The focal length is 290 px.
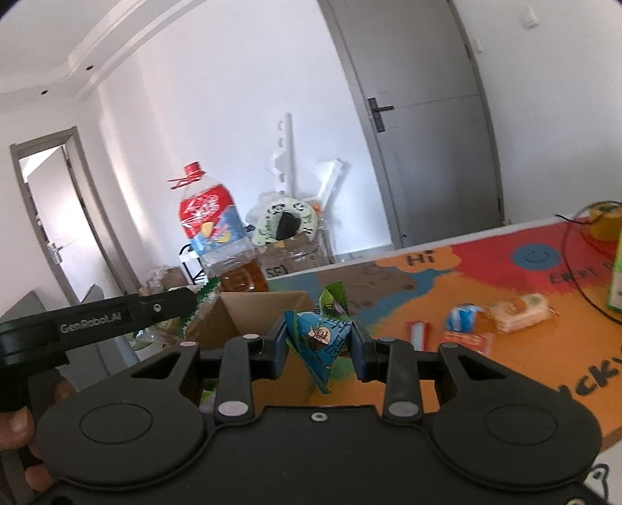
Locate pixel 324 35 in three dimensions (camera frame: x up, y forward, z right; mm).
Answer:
(1423, 1479, 27)

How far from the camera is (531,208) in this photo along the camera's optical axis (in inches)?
52.06

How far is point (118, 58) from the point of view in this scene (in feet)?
5.201

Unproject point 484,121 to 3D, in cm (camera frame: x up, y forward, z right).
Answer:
(89.5, 154.3, 109.3)

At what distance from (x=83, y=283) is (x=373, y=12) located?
11.831ft

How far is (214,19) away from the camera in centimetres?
147.1

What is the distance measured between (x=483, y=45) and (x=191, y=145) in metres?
2.133

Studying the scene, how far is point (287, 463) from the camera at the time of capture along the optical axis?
1.64 inches

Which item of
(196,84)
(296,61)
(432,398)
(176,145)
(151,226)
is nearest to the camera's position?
(432,398)

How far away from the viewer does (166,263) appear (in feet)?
8.238

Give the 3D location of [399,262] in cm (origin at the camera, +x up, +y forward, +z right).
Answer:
(-1.2, 53.7, 15.2)

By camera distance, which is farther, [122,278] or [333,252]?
[122,278]

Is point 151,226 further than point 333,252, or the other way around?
point 151,226

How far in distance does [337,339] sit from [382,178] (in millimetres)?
1866

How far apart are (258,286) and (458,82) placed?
5.921 feet

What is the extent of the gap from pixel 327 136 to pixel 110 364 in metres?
1.733

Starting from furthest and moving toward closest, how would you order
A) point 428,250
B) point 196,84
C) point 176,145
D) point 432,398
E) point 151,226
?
point 151,226
point 176,145
point 196,84
point 428,250
point 432,398

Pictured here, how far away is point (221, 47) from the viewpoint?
1582mm

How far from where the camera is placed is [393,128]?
1698mm

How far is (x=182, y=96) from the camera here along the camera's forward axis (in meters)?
1.781

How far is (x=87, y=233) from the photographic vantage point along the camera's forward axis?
2188mm

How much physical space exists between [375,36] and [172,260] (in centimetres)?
250.0

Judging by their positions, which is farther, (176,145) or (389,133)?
(176,145)
